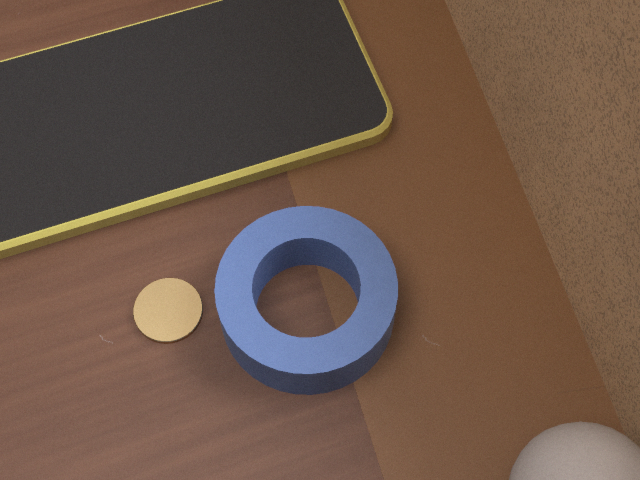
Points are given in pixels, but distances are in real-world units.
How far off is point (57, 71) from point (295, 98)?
8.2cm

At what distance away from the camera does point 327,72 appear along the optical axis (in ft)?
1.131

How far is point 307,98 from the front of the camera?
34.0cm

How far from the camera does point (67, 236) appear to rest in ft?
1.061

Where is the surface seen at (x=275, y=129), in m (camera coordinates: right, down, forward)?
(-0.015, -0.036, 0.335)

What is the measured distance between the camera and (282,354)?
0.945ft

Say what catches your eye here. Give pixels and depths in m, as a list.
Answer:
- coin [168, 310]: 0.313 m

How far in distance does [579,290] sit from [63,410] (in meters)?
0.158

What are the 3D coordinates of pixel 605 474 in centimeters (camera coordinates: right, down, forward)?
(7.1, 5.8, 25.2)

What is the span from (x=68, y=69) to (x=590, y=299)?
188mm

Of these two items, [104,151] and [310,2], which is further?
[310,2]

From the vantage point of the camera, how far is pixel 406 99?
350 millimetres

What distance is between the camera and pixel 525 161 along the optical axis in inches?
12.78

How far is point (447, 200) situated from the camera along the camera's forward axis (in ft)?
1.088

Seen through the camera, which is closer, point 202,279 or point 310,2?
point 202,279

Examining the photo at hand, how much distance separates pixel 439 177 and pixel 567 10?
8.5cm

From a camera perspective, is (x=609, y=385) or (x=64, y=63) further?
(x=64, y=63)

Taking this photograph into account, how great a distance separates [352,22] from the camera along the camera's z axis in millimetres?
356
